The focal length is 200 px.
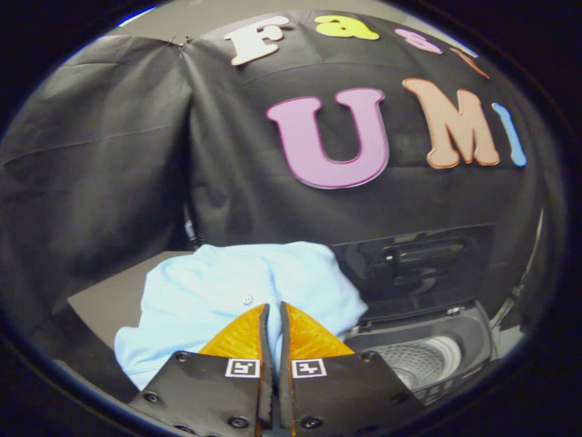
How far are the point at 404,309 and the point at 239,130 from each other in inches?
26.21

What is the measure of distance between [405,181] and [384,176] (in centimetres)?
5.6

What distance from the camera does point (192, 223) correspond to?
57.2 cm

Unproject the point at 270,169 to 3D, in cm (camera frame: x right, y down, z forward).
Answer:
(-5.5, -15.4, 52.1)

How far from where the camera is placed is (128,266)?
13.52 inches

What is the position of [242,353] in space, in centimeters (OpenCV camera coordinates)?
(-2.2, 7.3, 7.1)

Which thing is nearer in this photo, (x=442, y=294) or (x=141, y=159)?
(x=442, y=294)

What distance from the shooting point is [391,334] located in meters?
0.30

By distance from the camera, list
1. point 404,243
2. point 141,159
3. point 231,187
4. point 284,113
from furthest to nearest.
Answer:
1. point 231,187
2. point 284,113
3. point 141,159
4. point 404,243

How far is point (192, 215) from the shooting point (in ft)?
1.88

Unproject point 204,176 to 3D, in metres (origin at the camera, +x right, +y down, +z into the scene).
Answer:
(-0.258, -0.145, 0.543)

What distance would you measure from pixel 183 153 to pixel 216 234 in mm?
304

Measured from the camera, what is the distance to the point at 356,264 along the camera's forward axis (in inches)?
12.94

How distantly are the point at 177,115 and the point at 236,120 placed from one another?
185mm

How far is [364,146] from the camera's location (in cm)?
42.7

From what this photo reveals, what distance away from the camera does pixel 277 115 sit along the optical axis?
46.1 cm

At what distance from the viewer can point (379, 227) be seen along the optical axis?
483mm

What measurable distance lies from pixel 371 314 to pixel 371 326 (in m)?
0.03

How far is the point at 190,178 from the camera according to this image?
0.54m

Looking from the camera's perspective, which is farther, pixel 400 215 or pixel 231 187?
pixel 231 187

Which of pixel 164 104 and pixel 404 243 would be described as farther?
pixel 164 104

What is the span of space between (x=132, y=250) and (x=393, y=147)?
687 mm

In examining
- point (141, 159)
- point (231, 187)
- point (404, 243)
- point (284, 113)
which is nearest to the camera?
point (404, 243)
